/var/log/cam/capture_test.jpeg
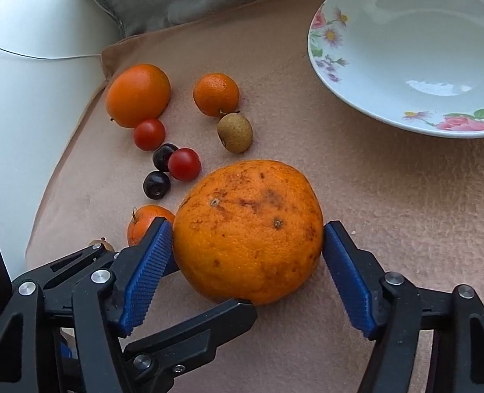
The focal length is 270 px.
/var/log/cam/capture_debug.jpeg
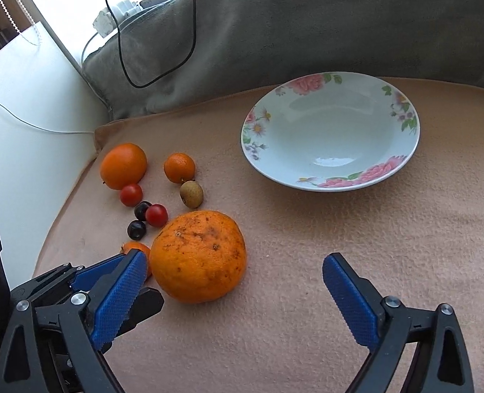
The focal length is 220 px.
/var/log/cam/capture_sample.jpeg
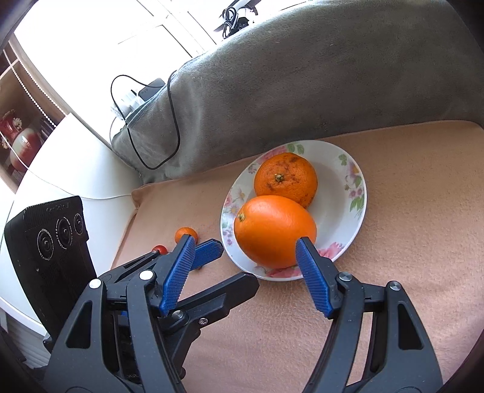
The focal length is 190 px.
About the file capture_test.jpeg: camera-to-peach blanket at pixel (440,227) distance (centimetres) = 10.4
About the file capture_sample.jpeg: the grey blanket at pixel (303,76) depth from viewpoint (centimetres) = 16.8
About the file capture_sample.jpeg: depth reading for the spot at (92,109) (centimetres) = 39.0
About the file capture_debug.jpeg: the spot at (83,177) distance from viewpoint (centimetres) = 41.4
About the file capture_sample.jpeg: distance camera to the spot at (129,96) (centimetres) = 33.0
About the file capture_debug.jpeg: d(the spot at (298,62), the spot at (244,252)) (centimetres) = 23.7
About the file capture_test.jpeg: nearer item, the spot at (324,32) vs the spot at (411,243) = spot at (411,243)
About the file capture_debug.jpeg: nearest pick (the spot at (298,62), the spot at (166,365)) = spot at (166,365)
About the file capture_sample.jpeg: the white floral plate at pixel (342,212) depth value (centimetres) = 16.9
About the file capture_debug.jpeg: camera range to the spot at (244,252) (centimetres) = 15.5
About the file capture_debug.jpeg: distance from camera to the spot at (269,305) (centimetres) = 14.7
